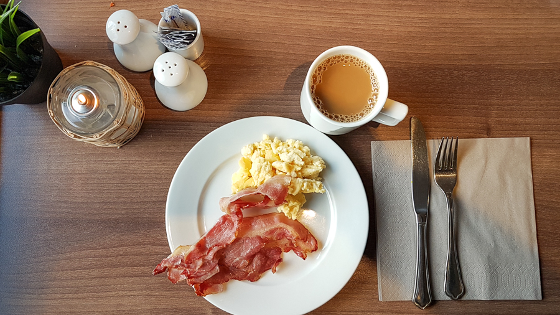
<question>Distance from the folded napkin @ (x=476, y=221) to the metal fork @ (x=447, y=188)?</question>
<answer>5.4 cm.</answer>
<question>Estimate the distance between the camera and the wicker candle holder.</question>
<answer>45.8 cm.</answer>
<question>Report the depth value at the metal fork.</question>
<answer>50.8 cm.</answer>
